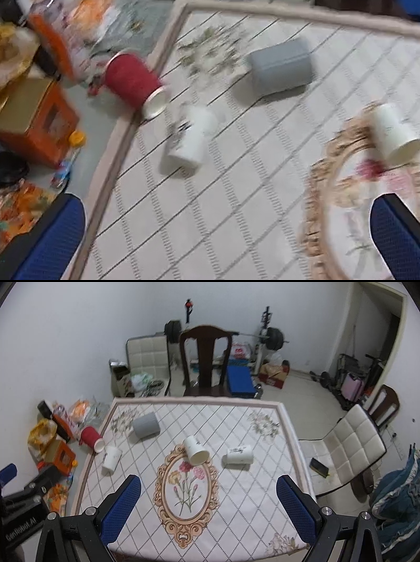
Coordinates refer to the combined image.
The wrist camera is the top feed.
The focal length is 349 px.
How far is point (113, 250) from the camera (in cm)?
47.3
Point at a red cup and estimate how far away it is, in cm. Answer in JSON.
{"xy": [133, 81], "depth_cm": 58.9}
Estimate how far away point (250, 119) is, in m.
0.60
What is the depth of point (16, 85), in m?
0.54
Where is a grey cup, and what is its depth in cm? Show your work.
Location: (280, 67)
Edge pixels: (251, 75), (311, 59)
Span in pixels = √((311 − 251)² + (75 − 59)²) = 62 px
Actual span ≈ 10.7 cm
Distance from the camera = focal length × actual span ÷ span in pixels = 349 × 10.7 ÷ 62 = 60.2 cm
